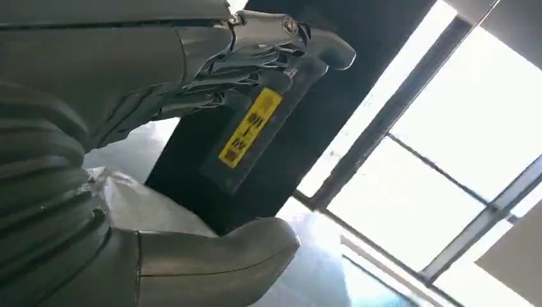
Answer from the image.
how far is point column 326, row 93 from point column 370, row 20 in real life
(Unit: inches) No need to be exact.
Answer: It's about 3 in.
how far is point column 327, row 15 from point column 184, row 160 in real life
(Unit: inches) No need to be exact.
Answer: It's about 7 in.
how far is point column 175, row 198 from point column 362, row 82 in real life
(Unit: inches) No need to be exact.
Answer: It's about 8 in.
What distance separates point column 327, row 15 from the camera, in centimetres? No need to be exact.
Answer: Its depth is about 23 cm.
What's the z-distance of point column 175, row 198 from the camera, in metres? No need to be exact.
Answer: 0.29 m from the camera.
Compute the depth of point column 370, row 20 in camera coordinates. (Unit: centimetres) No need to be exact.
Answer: About 22 cm from the camera.
